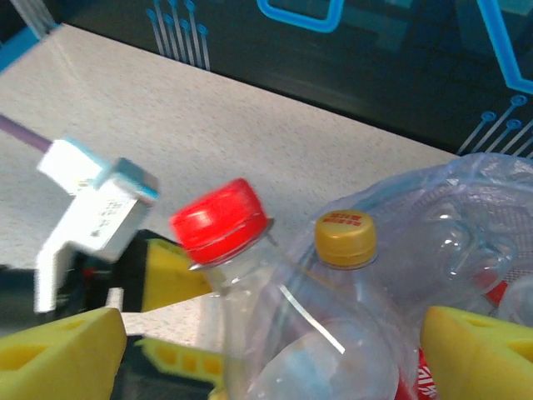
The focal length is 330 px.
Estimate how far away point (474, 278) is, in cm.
20.5
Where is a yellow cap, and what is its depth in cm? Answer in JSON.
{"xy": [345, 232], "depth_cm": 15.6}
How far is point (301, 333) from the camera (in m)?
0.12
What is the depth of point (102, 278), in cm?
18.7
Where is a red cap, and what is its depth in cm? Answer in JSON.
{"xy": [213, 227], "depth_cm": 10.3}
